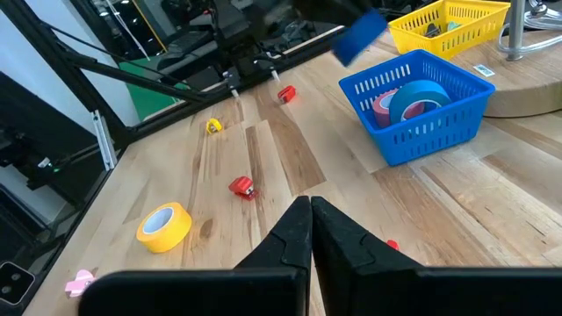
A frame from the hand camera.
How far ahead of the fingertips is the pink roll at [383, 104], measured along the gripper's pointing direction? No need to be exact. approximately 24 centimeters
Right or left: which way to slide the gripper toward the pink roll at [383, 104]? right
